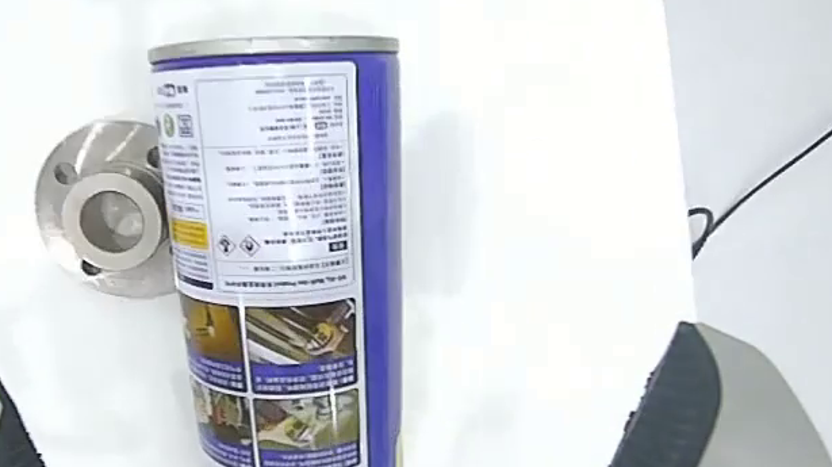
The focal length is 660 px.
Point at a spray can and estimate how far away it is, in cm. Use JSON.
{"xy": [275, 136], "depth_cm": 14.7}
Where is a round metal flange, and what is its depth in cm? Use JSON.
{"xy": [100, 184], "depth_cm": 19.2}
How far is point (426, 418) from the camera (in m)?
0.25
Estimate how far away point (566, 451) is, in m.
0.26
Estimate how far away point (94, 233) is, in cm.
19.9
